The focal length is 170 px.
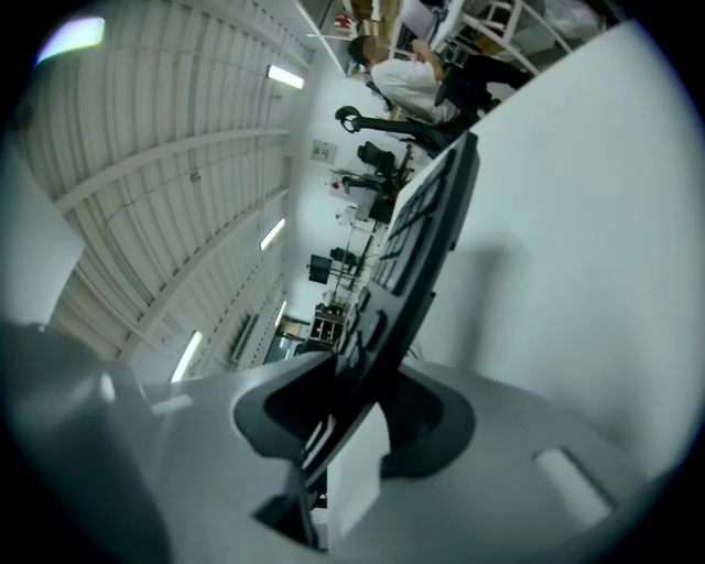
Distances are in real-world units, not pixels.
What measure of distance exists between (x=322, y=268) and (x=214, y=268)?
10.841 feet

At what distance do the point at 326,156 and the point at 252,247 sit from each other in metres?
2.673

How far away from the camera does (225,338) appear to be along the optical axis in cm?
303.7

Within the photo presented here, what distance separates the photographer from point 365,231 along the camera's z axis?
11.453ft

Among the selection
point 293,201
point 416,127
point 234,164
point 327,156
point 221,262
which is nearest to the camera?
point 416,127

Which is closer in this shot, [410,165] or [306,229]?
[410,165]

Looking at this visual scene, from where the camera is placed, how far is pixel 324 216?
434.9 cm

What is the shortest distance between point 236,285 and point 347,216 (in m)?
2.879

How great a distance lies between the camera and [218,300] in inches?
104.34

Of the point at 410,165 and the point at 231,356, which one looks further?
the point at 231,356

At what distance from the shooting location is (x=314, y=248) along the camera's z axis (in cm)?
512.3

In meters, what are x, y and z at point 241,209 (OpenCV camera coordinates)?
(-2.133, -1.238, 2.658)

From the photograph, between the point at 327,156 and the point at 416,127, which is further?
the point at 327,156

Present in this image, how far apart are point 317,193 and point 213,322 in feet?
12.251

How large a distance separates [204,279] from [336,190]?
3074mm

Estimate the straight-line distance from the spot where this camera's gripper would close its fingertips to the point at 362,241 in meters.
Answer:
4.769

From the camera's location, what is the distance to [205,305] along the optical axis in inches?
89.90

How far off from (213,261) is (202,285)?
0.439 meters

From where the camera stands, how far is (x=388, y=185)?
2.487 meters

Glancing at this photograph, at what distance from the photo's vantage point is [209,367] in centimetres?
234.8

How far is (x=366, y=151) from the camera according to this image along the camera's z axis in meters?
2.846

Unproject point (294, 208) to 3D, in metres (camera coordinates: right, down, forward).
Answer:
(-1.704, -1.884, 4.348)

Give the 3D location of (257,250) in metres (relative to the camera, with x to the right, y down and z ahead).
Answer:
(-2.458, -0.628, 3.801)

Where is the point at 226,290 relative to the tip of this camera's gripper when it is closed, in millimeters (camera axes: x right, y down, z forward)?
(-2591, 243, 2756)

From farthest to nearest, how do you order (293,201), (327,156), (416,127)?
(293,201) > (327,156) > (416,127)

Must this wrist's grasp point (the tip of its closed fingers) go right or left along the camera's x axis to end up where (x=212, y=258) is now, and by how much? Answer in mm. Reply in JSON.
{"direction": "left", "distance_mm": 2346}

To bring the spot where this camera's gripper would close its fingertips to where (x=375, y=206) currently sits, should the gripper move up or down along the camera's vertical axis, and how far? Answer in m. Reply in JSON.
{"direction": "up", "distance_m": 1.368}
